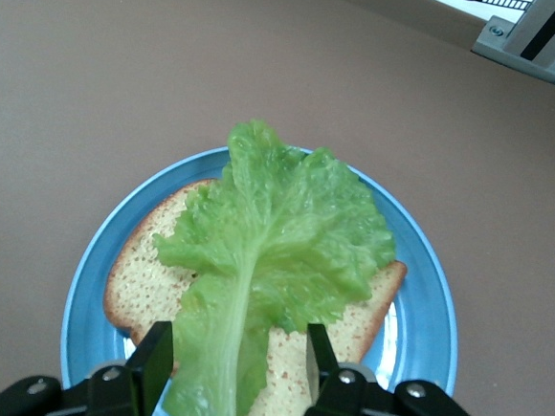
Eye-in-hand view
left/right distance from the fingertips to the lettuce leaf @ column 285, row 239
About 21 millimeters to the right, I think.
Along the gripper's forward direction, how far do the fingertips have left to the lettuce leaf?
Roughly 18 millimeters.
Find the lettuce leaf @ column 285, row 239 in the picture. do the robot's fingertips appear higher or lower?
In the picture, the robot's fingertips appear lower than the lettuce leaf @ column 285, row 239.
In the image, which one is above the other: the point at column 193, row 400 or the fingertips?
The fingertips appear above the point at column 193, row 400 in the image.
